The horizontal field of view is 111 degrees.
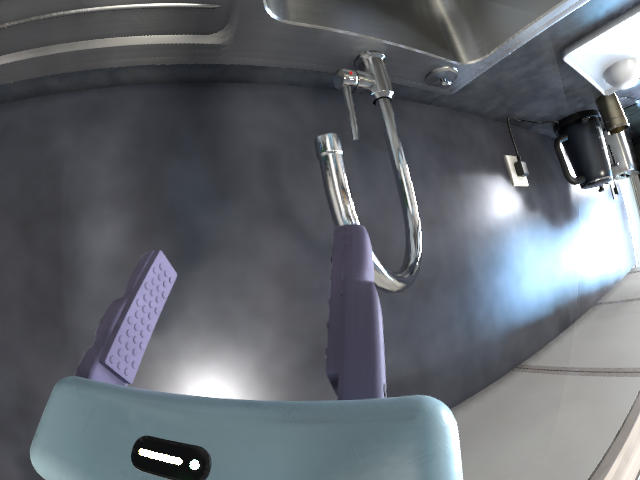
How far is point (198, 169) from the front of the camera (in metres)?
0.436

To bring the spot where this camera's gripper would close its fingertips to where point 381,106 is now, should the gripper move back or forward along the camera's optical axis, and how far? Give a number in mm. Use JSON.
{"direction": "forward", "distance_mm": 339}

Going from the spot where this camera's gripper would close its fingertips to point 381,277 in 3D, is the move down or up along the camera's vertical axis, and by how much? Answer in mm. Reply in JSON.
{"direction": "down", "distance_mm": 34}

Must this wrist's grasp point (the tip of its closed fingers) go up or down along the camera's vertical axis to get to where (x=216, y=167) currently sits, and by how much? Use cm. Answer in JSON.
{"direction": "up", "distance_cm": 10.4}

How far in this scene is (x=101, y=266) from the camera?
359 millimetres

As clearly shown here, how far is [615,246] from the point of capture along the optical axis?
109.5cm

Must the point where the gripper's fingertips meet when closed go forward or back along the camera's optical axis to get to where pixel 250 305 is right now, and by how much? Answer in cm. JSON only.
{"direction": "forward", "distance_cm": 31.2}

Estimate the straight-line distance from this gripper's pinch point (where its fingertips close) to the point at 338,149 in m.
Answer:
0.186

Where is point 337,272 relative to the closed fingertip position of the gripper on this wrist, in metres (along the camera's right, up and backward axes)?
(-0.001, -0.008, 0.022)

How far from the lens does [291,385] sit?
43.0 centimetres

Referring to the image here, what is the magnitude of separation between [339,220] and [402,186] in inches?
7.66

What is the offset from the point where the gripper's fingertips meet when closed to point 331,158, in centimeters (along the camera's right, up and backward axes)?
(0.4, 7.3, -16.5)

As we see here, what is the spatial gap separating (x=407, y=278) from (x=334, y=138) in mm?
171

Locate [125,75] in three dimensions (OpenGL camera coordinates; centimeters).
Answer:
(-28.5, 24.1, -38.5)

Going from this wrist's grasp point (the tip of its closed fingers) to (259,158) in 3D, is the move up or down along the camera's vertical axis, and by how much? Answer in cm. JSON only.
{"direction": "up", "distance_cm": 12.2}

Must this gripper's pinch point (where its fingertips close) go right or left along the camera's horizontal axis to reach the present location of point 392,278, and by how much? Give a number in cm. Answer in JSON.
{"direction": "right", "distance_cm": 6.6}

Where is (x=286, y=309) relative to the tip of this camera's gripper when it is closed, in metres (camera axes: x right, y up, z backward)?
(-0.052, -0.095, -0.331)

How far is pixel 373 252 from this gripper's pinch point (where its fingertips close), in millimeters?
183

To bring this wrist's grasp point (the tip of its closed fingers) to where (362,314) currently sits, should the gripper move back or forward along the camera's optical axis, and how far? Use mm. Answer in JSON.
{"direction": "back", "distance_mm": 37}

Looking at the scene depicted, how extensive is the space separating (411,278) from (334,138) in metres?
0.179
